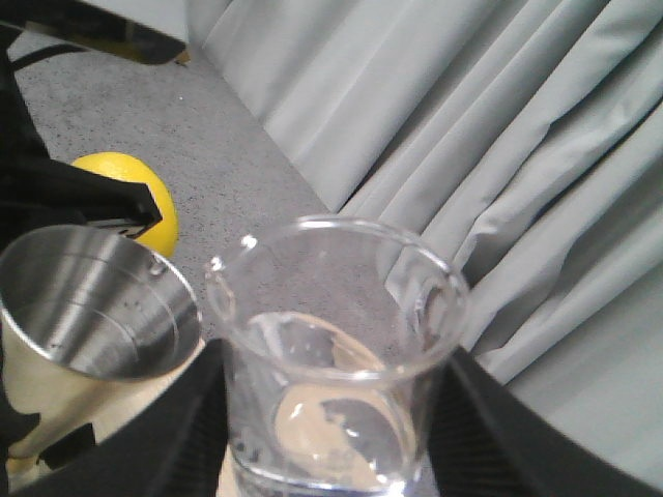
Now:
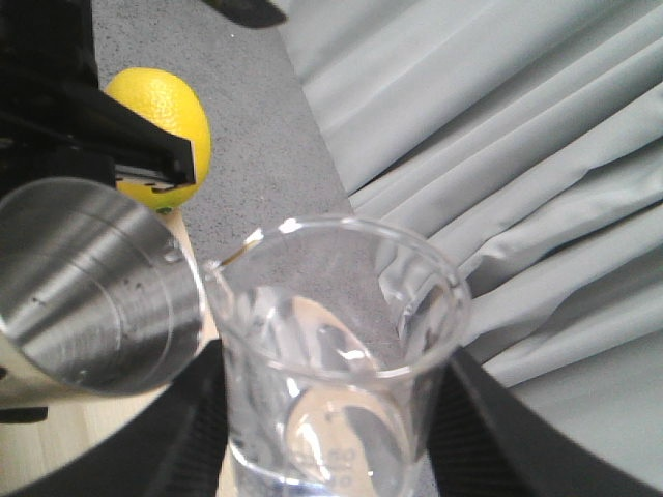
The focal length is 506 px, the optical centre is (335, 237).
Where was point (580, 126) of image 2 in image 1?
[531, 85]
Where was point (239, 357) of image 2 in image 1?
moved
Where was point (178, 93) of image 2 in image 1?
[127, 169]
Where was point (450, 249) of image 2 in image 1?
[443, 238]
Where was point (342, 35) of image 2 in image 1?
[286, 67]
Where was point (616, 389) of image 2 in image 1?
[646, 327]
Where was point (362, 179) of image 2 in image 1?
[343, 195]
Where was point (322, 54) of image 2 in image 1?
[273, 89]
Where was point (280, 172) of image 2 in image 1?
[259, 212]
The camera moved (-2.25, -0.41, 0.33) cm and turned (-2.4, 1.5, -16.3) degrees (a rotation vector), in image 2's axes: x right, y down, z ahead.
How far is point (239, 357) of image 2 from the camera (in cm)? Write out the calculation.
Same point in image 1: it moved, so can't triangulate
Depth ≈ 9.4 cm
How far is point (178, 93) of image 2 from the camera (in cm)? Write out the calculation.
Same point in image 1: (127, 169)
Lens distortion: small
With the camera's turn undone = (127, 169) rotated by (2.4, -1.5, 16.3) degrees = (141, 88)
Disparity in x = 141 − 178 = -37 px
Pixels from centre = 141 − 335 = -194 px
Depth = (focal length × move right − pixels from centre × move ahead) ÷ disparity = (506 × (-2.25) − (-194) × 0.33) ÷ (-37) = (-1138.5 − (-64.02)) ÷ (-37) = -1074.48 ÷ (-37) = 29.0 cm
